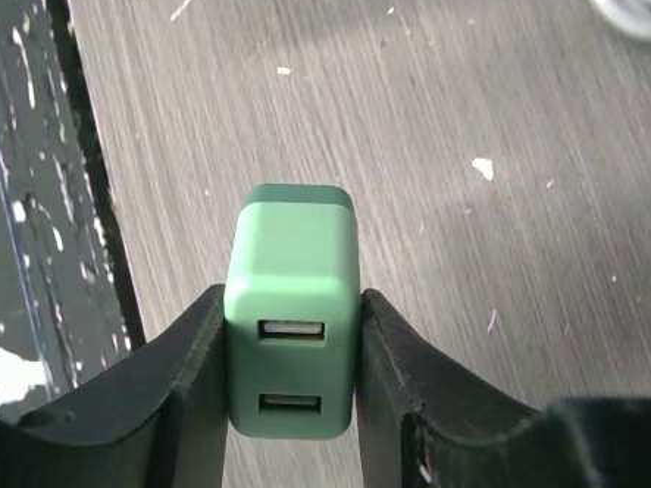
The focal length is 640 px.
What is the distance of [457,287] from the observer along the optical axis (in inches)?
10.89

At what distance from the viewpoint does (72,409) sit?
7.6 centimetres

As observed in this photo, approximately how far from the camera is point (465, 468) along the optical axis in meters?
0.05

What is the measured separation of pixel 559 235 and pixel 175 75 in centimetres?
20.3

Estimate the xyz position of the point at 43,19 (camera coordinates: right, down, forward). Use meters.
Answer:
(-0.163, -0.130, 0.357)

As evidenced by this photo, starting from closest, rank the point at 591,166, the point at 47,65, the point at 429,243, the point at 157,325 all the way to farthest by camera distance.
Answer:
1. the point at 591,166
2. the point at 429,243
3. the point at 157,325
4. the point at 47,65

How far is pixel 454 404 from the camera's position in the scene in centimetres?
8.0

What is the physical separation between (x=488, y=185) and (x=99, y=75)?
0.22 metres

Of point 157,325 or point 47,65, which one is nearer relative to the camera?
point 157,325

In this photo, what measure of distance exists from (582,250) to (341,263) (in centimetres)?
17.0

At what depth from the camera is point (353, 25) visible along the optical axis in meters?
0.29

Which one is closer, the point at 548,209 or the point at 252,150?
the point at 548,209

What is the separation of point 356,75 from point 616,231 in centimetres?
12.9

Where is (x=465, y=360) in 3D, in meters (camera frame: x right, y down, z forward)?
(0.060, 0.050, 0.276)

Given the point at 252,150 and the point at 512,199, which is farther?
the point at 252,150

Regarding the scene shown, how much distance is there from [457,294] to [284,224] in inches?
6.37

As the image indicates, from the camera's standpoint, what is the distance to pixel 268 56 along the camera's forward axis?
1.005 ft

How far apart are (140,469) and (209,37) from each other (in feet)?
0.93

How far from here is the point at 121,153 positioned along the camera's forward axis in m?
0.34

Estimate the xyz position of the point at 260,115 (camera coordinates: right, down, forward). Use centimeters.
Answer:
(-3.2, -6.3, 30.8)

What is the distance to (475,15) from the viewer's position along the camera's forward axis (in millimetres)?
271

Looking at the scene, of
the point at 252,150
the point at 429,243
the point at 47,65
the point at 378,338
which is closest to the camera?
the point at 378,338

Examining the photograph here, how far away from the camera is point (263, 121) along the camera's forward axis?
1.010ft
